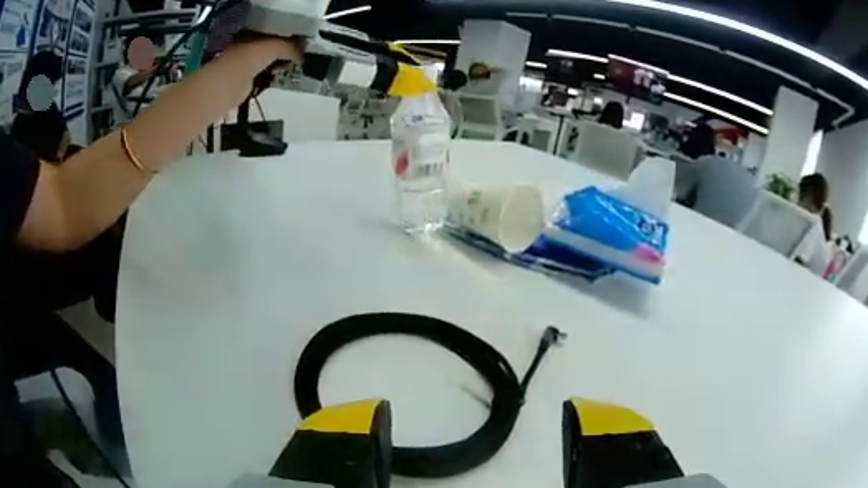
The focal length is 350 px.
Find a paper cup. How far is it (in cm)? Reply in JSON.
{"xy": [506, 215], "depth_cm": 35.2}
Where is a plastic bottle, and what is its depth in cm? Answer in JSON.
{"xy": [421, 126], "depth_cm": 31.2}
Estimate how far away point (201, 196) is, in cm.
37.8
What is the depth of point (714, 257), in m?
0.54
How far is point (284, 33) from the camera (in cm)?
20.3
